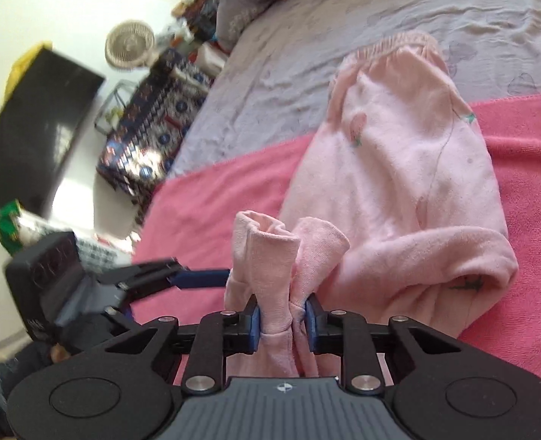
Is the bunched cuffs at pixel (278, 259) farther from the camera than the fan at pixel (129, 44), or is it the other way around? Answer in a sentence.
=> That would be the fan.
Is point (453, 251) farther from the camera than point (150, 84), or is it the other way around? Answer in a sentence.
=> That would be point (150, 84).
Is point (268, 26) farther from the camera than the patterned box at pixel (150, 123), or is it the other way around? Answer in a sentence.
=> That would be the patterned box at pixel (150, 123).
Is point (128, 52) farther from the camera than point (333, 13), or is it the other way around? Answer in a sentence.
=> That would be point (128, 52).
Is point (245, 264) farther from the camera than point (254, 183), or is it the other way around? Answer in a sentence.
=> That would be point (254, 183).
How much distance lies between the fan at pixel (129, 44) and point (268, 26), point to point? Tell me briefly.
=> Looks like 92.8 cm.
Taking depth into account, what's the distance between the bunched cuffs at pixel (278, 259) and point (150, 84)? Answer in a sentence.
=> I'd say 153.2 cm.
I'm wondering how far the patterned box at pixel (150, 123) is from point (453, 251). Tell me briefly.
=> Just about 149.8 cm.
